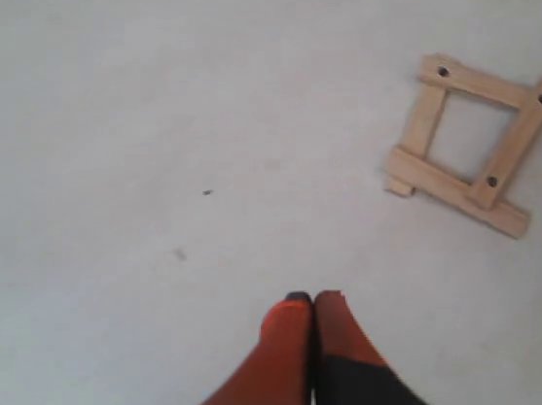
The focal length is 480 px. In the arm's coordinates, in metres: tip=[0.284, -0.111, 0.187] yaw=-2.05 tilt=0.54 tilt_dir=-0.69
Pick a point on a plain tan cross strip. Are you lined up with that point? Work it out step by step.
Plain tan cross strip: at (444, 75)
Going straight down, the gripper lands at: (274, 296)
Error right in the image ≈ 0.121 m
Error up in the image ≈ 0.158 m
Image right, in the arm's axes = (cos(yaw), sin(yaw)) = (cos(-2.05), sin(-2.05)) = (-0.461, -0.887)
Image up, in the arm's axes = (-sin(yaw), cos(yaw)) = (0.887, -0.461)
Move = error right × image right + error up × image up = 0.121 × (-0.461, -0.887) + 0.158 × (0.887, -0.461) = (0.084, -0.180) m
Goal = tip + move = (0.284, -0.111) + (0.084, -0.180) = (0.368, -0.291) m
Length of the move = √(0.084² + (-0.180)²) = 0.199 m
Lined up (within 0.02 m)? 0.199 ≥ 0.02, so no
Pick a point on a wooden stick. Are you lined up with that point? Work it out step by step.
Wooden stick: at (489, 185)
Going straight down, the gripper lands at: (274, 296)
Error right in the image ≈ 0.144 m
Error up in the image ≈ 0.075 m
Image right, in the arm's axes = (cos(yaw), sin(yaw)) = (cos(-2.05), sin(-2.05)) = (-0.461, -0.887)
Image up, in the arm's axes = (-sin(yaw), cos(yaw)) = (0.887, -0.461)
Move = error right × image right + error up × image up = 0.144 × (-0.461, -0.887) + 0.075 × (0.887, -0.461) = (0.000, -0.162) m
Goal = tip + move = (0.284, -0.111) + (0.000, -0.162) = (0.284, -0.273) m
Length of the move = √(0.000² + (-0.162)²) = 0.162 m
Lined up (within 0.02 m)? 0.162 ≥ 0.02, so no
